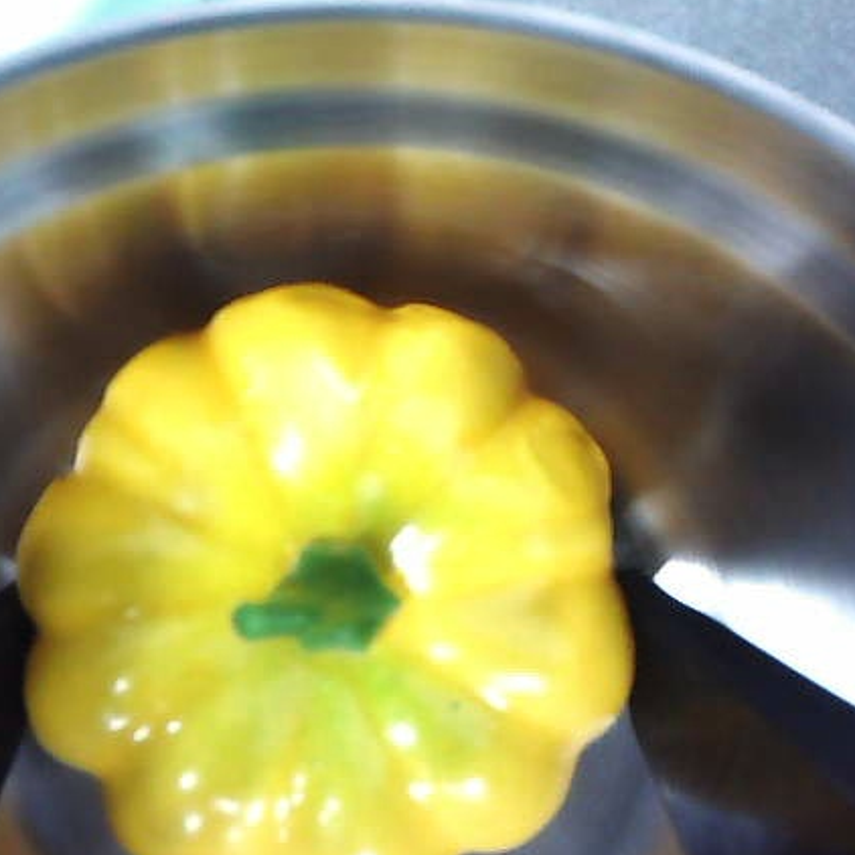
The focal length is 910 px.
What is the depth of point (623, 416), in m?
0.126
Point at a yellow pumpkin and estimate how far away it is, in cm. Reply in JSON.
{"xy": [325, 572], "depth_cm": 9.7}
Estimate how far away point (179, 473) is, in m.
0.099
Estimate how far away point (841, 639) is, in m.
0.111
